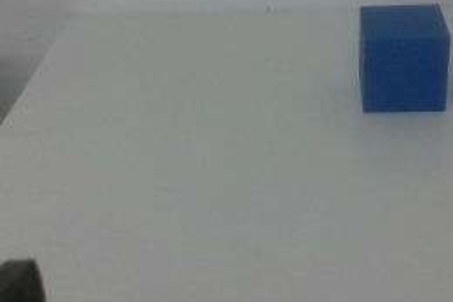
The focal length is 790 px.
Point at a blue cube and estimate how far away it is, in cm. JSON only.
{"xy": [403, 30], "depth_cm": 45.7}
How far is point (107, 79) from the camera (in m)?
0.55
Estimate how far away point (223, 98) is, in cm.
51.4
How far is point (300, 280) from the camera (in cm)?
35.9
